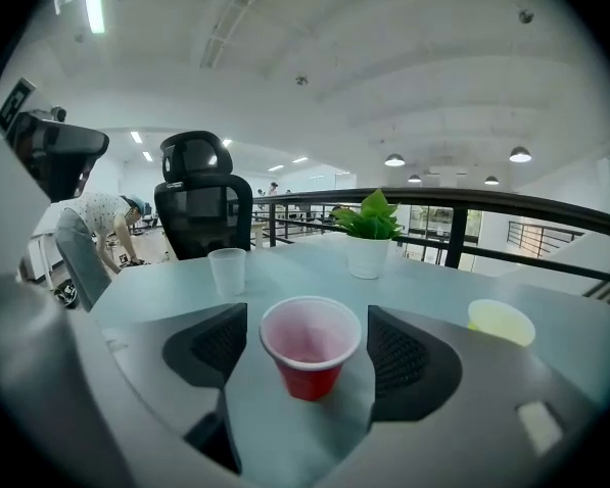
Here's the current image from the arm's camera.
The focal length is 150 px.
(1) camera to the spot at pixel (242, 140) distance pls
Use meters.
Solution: 2.46
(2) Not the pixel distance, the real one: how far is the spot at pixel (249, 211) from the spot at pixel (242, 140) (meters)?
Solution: 2.89
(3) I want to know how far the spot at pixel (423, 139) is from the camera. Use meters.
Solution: 3.44
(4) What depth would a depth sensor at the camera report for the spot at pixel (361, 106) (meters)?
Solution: 2.97
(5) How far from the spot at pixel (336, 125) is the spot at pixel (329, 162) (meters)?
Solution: 1.16
